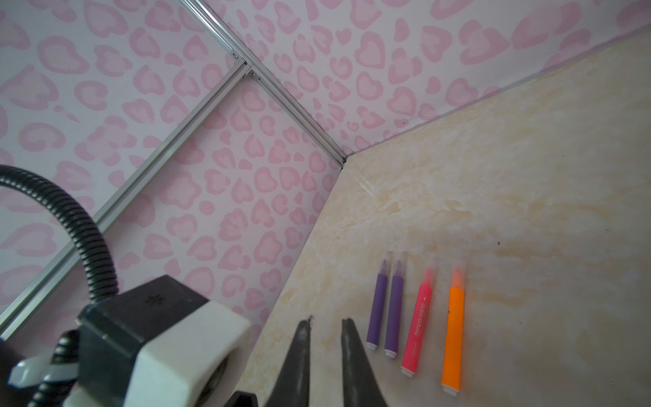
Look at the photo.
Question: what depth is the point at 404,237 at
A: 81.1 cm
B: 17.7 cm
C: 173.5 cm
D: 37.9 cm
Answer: D: 37.9 cm

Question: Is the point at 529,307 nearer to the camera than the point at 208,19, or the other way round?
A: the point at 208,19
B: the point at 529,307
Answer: B: the point at 529,307

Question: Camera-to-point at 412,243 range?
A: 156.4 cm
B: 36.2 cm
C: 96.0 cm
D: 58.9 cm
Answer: B: 36.2 cm

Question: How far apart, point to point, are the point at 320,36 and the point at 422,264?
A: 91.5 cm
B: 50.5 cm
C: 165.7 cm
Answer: B: 50.5 cm

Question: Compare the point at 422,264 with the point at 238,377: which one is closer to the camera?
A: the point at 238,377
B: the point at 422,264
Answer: A: the point at 238,377

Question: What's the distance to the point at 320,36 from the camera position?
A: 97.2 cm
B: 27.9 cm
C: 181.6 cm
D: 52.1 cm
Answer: D: 52.1 cm

